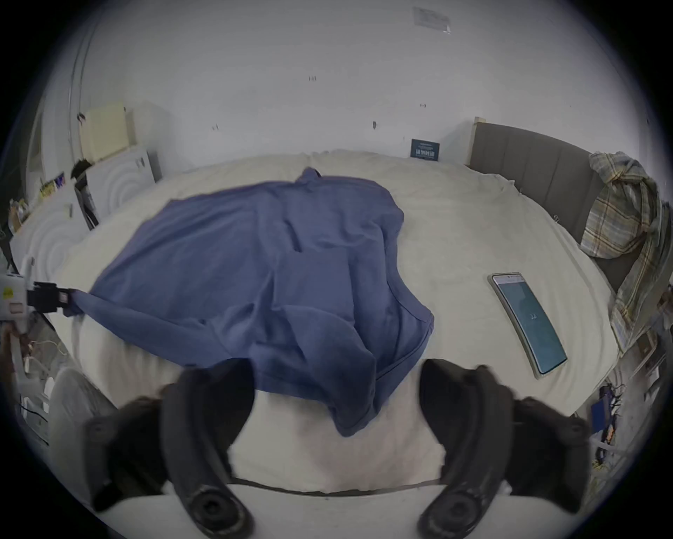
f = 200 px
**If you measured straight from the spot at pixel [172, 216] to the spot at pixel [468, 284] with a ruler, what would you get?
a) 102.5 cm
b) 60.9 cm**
b

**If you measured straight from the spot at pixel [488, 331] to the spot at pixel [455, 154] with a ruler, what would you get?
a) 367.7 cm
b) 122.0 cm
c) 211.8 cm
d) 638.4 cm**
b

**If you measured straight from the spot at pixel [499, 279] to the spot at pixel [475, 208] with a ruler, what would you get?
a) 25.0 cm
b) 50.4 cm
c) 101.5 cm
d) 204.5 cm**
a

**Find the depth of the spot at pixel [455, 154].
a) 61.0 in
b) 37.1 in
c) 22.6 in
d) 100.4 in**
b

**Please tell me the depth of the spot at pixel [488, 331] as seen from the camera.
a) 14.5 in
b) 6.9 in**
b

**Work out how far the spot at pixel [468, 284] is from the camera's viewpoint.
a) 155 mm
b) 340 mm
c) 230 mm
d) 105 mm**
c

